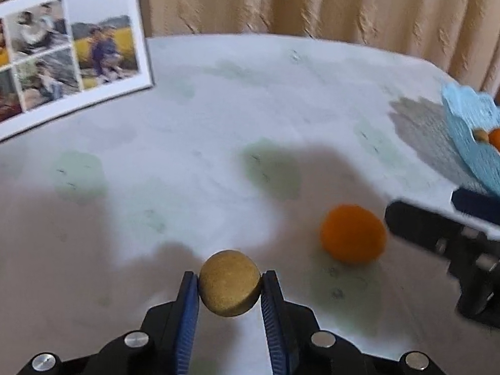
Q1. Exceeds 0.9 cm in width: the small tan round fruit? Answer yes or no.
A1. yes

Q2. Depth comparison between the round table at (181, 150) and the small tan round fruit: which is farther?
A2. the round table

Q3. Depth comparison between the orange and the photo calendar: which is farther?
A3. the photo calendar

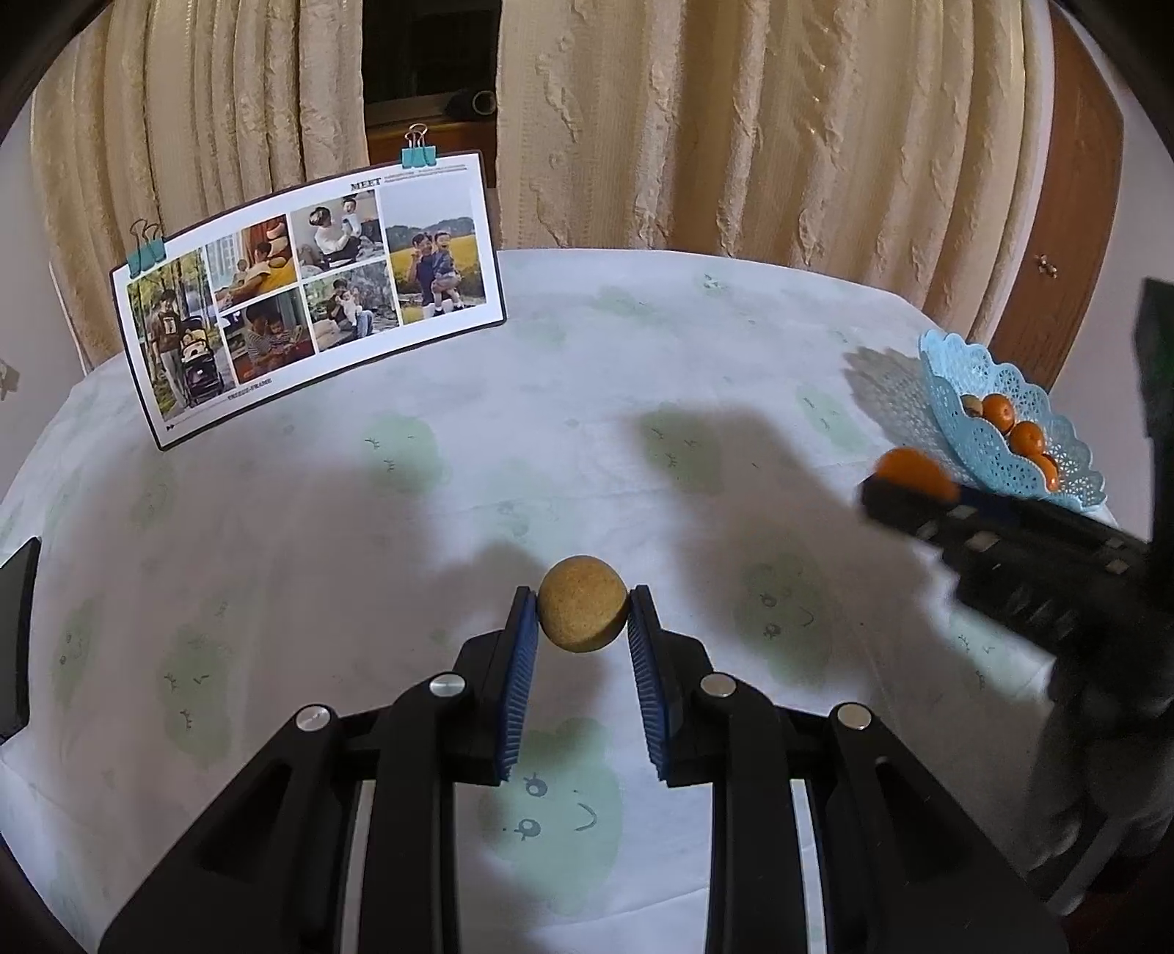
Q4. Exceeds 4 cm in width: the small round tan fruit? Answer yes or no.
A4. no

Q5. Depth comparison between the round table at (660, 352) and the small round tan fruit: which is farther?
A5. the round table

Q6. Depth comparison between the photo collage card and the orange: which is farther?
A6. the photo collage card

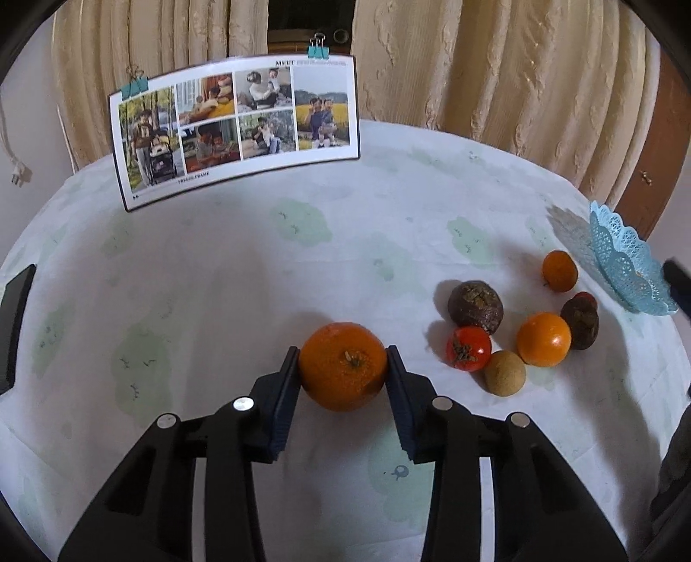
Q7. Exceeds 2 cm in width: the big orange? Answer yes or no.
A7. yes

Q8. Depth comparison between the red fruit and the photo board: which is farther?
A8. the photo board

Q9. Depth comparison between the big orange and the table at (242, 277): which is farther?
A9. the table

